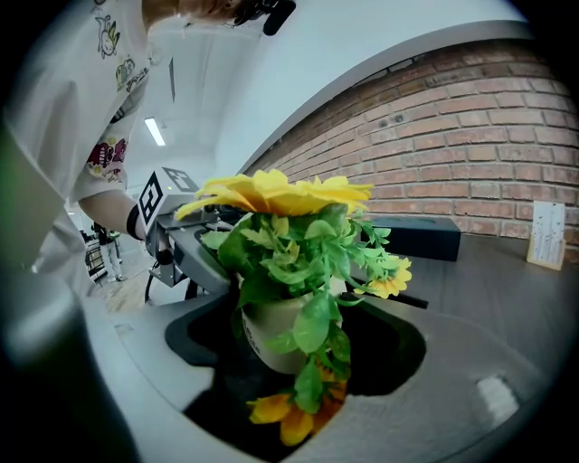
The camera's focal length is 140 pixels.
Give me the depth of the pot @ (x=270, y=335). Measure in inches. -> That's 2.6 inches.
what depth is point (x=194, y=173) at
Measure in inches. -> It's about 132.5 inches away.
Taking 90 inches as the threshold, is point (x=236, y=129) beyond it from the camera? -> Nope
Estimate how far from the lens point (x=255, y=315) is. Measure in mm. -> 71 millimeters, roughly.
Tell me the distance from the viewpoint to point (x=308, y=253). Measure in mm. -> Maybe 72 millimeters.
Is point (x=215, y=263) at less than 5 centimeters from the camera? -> Nope
